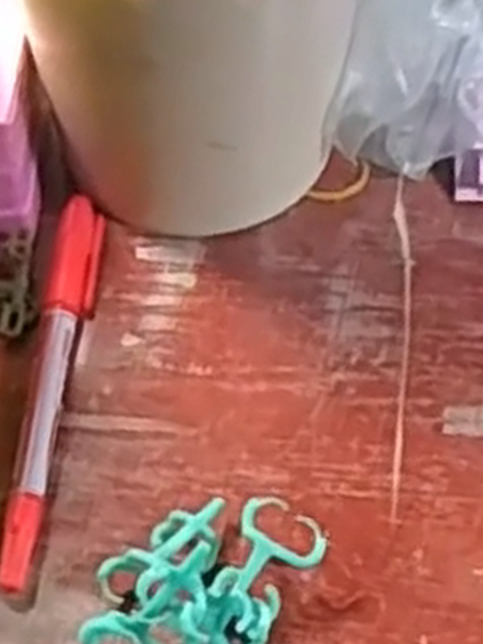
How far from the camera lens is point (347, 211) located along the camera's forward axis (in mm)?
413

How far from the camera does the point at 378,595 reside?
1.072 feet

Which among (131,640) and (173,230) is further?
(173,230)

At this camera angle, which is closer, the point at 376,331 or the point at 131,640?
the point at 131,640

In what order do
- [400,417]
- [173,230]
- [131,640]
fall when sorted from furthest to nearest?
[173,230], [400,417], [131,640]

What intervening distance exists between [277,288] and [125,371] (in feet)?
0.19

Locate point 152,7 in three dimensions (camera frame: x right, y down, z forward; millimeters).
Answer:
(-23, -83, 315)

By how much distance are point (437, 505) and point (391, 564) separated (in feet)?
0.08

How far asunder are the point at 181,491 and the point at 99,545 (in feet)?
0.09

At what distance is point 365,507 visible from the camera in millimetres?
343

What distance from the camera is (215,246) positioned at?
1.322ft

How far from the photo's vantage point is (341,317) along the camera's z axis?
38.4 cm

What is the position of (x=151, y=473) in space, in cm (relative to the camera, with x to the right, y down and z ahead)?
(-2.7, 4.5, 35.0)

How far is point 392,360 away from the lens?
0.37m

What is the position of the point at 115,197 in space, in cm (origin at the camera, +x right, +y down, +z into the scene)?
(-4.2, -4.2, 40.1)

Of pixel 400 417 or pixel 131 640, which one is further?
pixel 400 417

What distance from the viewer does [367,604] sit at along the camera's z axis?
325 mm

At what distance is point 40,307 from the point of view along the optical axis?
0.38 meters

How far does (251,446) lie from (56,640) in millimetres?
81

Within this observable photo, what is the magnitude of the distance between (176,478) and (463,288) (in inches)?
4.55

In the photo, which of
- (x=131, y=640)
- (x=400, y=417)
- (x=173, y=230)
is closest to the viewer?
(x=131, y=640)

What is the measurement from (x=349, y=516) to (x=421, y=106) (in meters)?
0.15

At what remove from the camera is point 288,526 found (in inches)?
13.24
